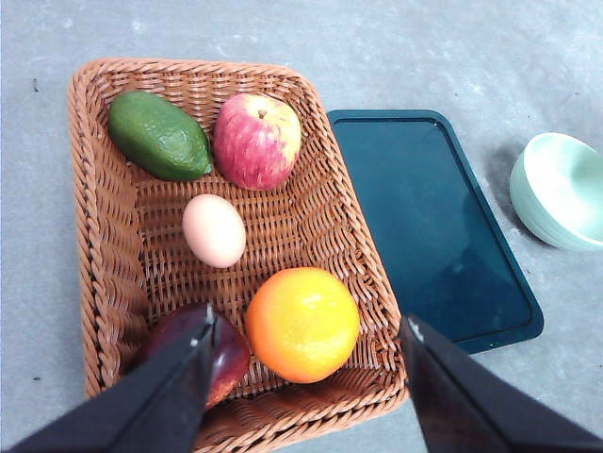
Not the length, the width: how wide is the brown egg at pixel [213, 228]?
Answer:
4.4 centimeters
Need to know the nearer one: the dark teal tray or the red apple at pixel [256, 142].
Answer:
the red apple
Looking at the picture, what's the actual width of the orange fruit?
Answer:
7.5 centimeters
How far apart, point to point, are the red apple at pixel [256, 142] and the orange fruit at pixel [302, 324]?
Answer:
14.0 centimeters
